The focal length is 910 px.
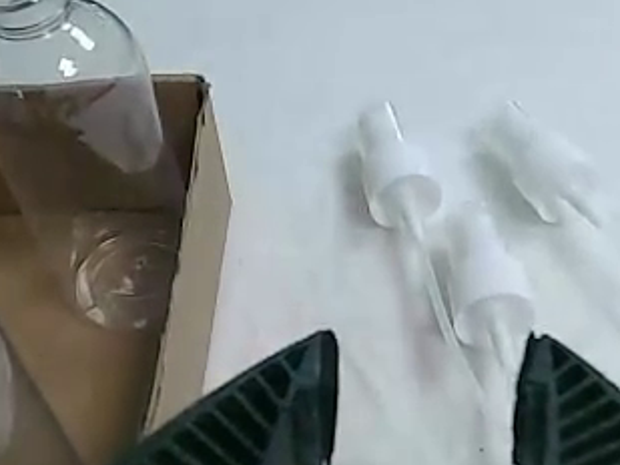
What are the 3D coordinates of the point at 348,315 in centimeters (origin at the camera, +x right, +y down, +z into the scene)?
(1.1, 2.5, 27.1)

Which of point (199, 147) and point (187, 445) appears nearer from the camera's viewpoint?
point (187, 445)

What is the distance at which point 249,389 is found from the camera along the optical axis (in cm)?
12.4

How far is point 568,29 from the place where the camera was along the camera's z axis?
36.0cm

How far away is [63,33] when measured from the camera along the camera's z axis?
205 millimetres

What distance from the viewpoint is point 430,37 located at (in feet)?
1.200

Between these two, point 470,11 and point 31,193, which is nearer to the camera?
point 31,193

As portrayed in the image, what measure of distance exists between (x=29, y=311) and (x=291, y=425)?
0.597 feet

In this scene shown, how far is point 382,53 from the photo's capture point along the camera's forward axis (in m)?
0.361

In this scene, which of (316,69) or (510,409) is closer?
(510,409)

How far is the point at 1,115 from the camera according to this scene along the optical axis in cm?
21.3

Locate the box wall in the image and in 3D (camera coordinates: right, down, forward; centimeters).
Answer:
[199,245], at (-3.0, 0.4, 25.0)

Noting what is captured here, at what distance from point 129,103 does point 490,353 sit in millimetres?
120

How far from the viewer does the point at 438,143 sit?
321 millimetres

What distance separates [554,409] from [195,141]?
156mm

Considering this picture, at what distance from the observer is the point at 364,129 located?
31.2 centimetres

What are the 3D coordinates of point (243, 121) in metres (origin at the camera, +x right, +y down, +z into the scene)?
(-0.025, -0.041, 0.341)

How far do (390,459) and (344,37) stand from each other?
194 millimetres
